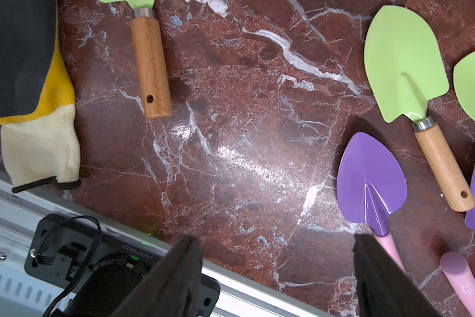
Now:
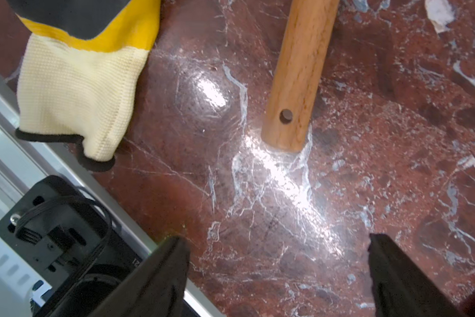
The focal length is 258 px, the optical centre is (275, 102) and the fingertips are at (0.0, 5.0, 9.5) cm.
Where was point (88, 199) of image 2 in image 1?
[74, 217]
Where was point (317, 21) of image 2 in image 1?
[144, 43]
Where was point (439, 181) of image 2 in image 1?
[274, 97]
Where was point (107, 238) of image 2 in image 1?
[97, 237]
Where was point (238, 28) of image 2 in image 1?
[118, 66]
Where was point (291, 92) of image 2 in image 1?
[147, 85]
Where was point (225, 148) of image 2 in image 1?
[145, 141]
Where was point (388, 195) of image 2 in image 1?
[252, 120]
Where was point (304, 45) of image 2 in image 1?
[143, 58]
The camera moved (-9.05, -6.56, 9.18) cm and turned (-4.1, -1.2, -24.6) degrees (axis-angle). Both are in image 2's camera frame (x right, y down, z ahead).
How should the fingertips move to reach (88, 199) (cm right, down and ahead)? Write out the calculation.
Match in image 1: (74, 217)
Lens distortion: small
Without the rotation = (74, 217) rotated by (4.1, 1.2, 24.6) degrees = (61, 106)
Disparity in y = 106 - 199 = -93 px
Pixels from centre = 106 - 102 = 4 px
Depth = (focal length * move down - pixels from centre * move ahead) / disparity = (258 * (-6.56) - 4 * 9.18) / (-93) = (-1692.48 - 36.72) / (-93) = -1729.2 / (-93) = 18.6 cm
Right of the camera: about -13.6 cm
Down from the camera: about 6.6 cm
Offset = (right, down, depth) - fingertips = (-13.6, 6.6, 18.6) - (0.0, 5.0, 9.5) = (-13.6, 1.6, 9.1) cm
Would closing now pinch that exact spot? no
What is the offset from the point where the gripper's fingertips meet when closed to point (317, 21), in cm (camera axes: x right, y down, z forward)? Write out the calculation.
Match in image 1: (144, 43)
Lens distortion: small
Without the rotation = (144, 43) rotated by (4.1, 1.2, 24.6) degrees = (188, -25)
Disparity in x = 188 - 317 = -129 px
Pixels from centre = 188 - 275 = -87 px
Depth = (focal length * move right - pixels from centre * move ahead) / disparity = (258 * (-9.05) - (-87) * 9.18) / (-129) = (-2334.9 - (-798.66)) / (-129) = -1536.24 / (-129) = 11.9 cm
Right of the camera: about 1.9 cm
Down from the camera: about -3.5 cm
Offset = (right, down, depth) - fingertips = (1.9, -3.5, 11.9) - (0.0, 5.0, 9.5) = (1.9, -8.5, 2.4) cm
Would closing now pinch that exact spot? no
